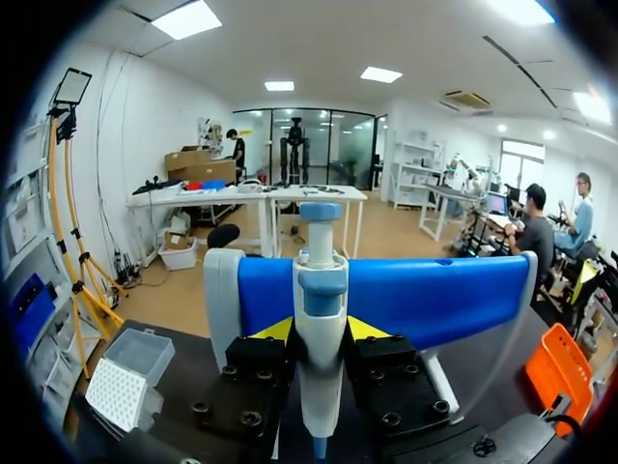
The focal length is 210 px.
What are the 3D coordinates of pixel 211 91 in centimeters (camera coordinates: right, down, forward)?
(-231.9, -325.8, 307.8)

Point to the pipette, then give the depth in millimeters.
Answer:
(321, 280), 80 millimeters

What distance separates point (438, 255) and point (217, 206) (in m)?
3.248

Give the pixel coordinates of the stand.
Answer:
(435, 301)

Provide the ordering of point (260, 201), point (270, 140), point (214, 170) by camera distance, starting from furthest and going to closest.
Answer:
point (270, 140)
point (214, 170)
point (260, 201)

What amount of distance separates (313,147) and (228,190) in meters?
4.191

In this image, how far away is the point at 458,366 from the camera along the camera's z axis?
0.277m

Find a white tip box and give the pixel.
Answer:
[130,378]

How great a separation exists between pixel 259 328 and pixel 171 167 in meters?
3.113

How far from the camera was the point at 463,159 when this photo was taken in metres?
1.923

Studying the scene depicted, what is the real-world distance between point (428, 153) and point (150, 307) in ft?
17.896

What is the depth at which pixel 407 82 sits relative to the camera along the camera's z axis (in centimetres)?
255.3

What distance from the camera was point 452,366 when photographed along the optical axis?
28.0 cm

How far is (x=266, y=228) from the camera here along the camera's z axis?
65.15 inches

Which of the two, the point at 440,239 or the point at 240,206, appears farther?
the point at 240,206

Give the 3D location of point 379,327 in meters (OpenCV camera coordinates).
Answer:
(0.039, 0.054, 0.119)

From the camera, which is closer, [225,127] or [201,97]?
[201,97]

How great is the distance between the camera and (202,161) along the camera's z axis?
9.455ft

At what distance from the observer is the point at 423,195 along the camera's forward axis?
4.150 m

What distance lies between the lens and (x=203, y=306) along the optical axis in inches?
54.04
